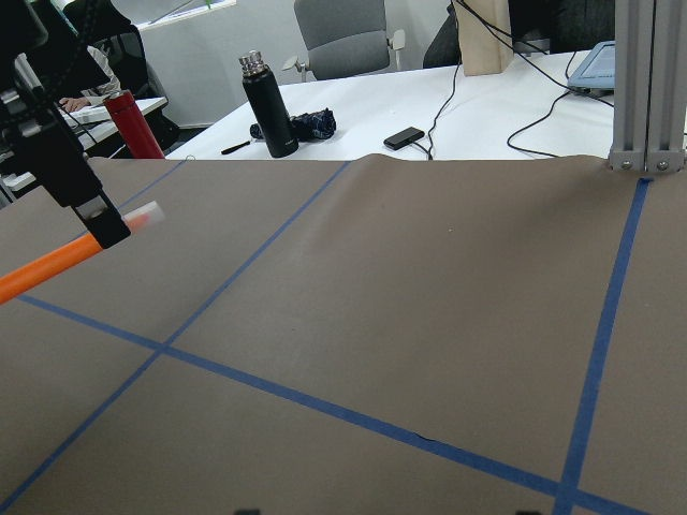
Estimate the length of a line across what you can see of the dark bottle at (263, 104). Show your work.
Physical span ~ 6.8 cm
Endpoints: (252, 109), (282, 98)
Span in pixels = sqrt((282 - 252)**2 + (109 - 98)**2) = 32 px
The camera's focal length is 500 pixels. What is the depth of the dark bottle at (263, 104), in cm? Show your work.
Depth = focal length * physical span / span in pixels = 500 * 6.8 / 32 = 106.2 cm
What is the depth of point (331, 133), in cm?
115.1
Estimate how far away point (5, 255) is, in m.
0.864
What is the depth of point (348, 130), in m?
1.158
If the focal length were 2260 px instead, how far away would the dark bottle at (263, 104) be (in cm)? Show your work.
Depth = focal length * physical span / span in pixels = 2260 * 6.8 / 32 = 480.2 cm
